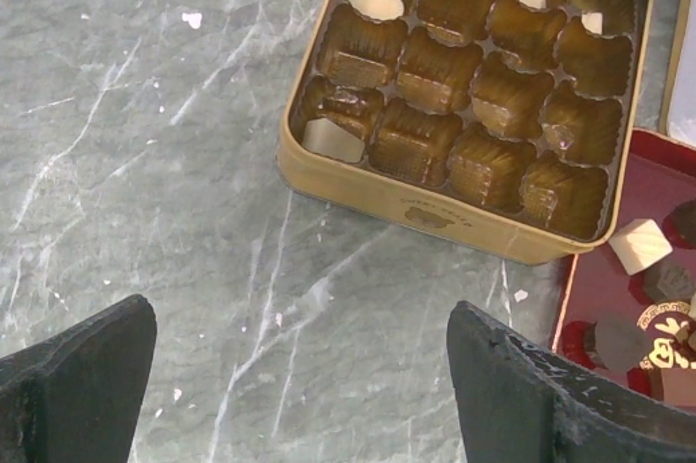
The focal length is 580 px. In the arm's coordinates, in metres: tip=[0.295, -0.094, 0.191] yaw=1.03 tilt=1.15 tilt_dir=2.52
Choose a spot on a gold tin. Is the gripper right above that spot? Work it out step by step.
Gold tin: pixel (480, 89)
Where the gripper would land: (252, 350)
Error right in the picture ≈ 0.119 m
Error up in the picture ≈ 0.145 m
Picture right, in the arm's axes = (cos(yaw), sin(yaw)) = (cos(1.03), sin(1.03)) = (0.515, 0.857)
Picture up, in the arm's axes = (-sin(yaw), cos(yaw)) = (-0.857, 0.515)
Move = error right × picture right + error up × picture up = 0.119 × (0.515, 0.857) + 0.145 × (-0.857, 0.515) = (-0.063, 0.177) m
Target = tip + move = (0.295, -0.094) + (-0.063, 0.177) = (0.232, 0.083) m
Distance to move = √((-0.063)² + 0.177²) = 0.188 m
Lined up (within 0.02 m)? 0.188 ≥ 0.02, so no
